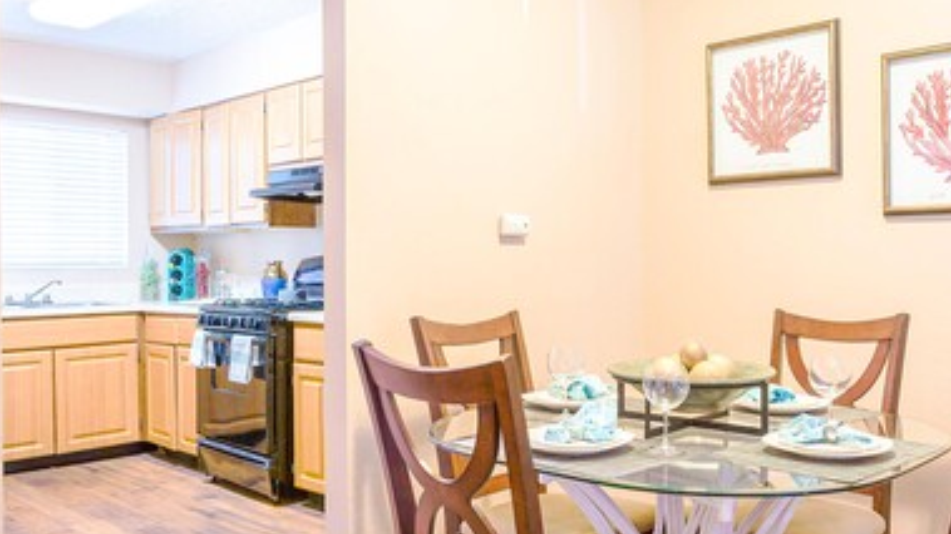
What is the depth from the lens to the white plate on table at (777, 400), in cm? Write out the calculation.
Opposite edges: (736, 400), (828, 406)
True size across the line of sight ≈ 23.3 cm
Apparent size = √((828 - 736)² + (406 - 400)²) = 92 px
Focal length ≈ 900 px
Distance from the camera = focal length · true size / apparent size = 900 · 23.3 / 92 = 227.9 cm
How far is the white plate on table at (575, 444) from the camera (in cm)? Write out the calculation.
Opposite edges: (529, 440), (633, 444)
True size across the line of sight ≈ 21.5 cm
Apparent size = √((633 - 529)² + (444 - 440)²) = 104 px
Distance from the camera = focal length · true size / apparent size = 900 · 21.5 / 104 = 186.1 cm
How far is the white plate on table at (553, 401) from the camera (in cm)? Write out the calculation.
Opposite edges: (521, 397), (585, 403)
True size across the line of sight ≈ 16.5 cm
Apparent size = √((585 - 521)² + (403 - 397)²) = 64 px
Distance from the camera = focal length · true size / apparent size = 900 · 16.5 / 64 = 232.0 cm
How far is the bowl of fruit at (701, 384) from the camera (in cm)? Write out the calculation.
Opposite edges: (607, 373), (771, 373)
True size across the line of sight ≈ 39.7 cm
Apparent size = 771 - 607 = 164 px
Distance from the camera = focal length · true size / apparent size = 900 · 39.7 / 164 = 217.9 cm
